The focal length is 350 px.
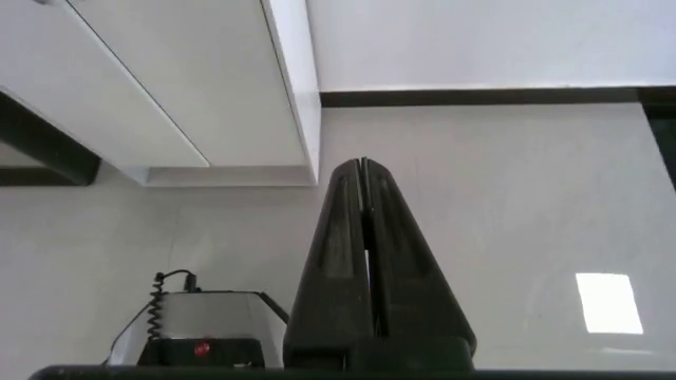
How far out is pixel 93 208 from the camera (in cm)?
101.8

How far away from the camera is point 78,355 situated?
924 millimetres

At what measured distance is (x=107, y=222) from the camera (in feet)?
3.297

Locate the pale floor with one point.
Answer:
(507,190)

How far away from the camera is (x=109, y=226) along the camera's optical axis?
1001 millimetres

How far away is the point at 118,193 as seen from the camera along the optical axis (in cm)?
102.4

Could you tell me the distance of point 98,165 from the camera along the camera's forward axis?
1.055 meters

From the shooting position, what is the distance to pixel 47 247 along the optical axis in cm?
100.0

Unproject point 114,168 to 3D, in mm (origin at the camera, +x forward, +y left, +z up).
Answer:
(1044, 674, 66)

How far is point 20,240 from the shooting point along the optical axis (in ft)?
3.316
